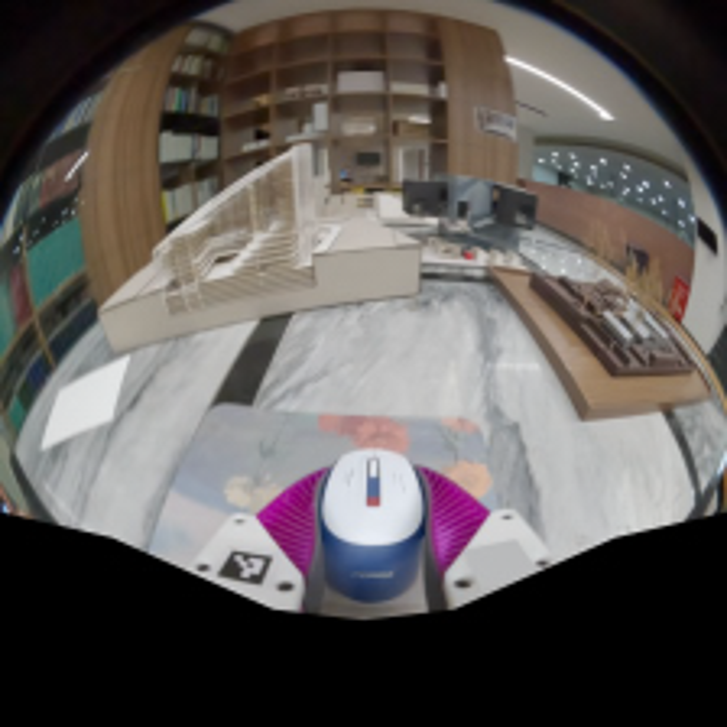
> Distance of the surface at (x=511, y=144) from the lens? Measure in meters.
1.81 m
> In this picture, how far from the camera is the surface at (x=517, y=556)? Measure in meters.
0.06 m
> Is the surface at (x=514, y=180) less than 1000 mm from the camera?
no
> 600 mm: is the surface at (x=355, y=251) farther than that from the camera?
no
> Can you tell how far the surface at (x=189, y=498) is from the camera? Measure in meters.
0.17 m
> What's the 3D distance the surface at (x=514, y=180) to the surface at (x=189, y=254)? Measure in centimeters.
296 cm
